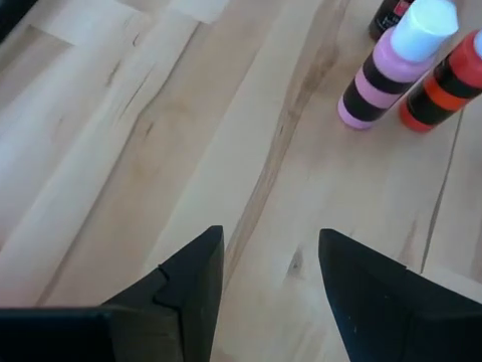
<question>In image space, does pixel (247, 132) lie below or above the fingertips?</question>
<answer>above</answer>
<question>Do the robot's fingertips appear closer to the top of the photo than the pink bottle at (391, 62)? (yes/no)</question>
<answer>no</answer>
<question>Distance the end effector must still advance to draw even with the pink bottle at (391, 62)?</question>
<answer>4.1 inches</answer>
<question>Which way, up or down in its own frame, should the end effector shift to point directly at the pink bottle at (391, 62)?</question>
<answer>up</answer>
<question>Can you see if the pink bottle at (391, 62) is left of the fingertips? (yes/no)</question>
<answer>no</answer>
